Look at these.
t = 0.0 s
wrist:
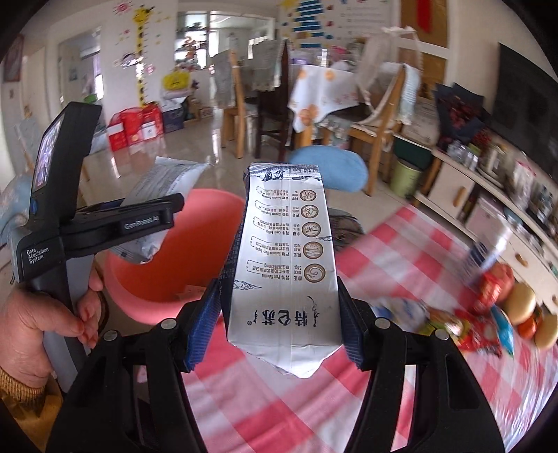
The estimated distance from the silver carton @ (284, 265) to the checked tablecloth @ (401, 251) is 30.8 cm.
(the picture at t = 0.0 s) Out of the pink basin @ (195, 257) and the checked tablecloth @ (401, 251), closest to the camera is the checked tablecloth.
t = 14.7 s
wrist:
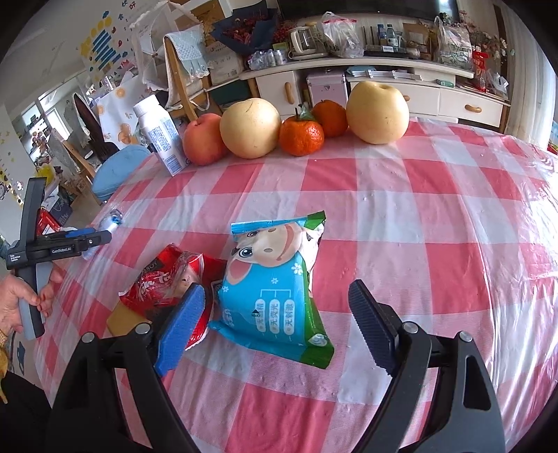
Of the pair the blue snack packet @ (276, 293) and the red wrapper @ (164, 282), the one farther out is the red wrapper.
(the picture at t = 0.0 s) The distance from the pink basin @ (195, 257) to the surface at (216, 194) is 13.1 cm.
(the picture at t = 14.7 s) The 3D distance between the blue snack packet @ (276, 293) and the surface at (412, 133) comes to 28.0 cm.
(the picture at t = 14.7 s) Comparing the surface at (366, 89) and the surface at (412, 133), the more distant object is the surface at (412, 133).
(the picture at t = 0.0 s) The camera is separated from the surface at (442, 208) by 107.6 cm.
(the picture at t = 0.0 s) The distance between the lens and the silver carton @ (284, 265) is 10.7 cm.
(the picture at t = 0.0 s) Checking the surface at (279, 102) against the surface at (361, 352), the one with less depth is the surface at (361, 352).
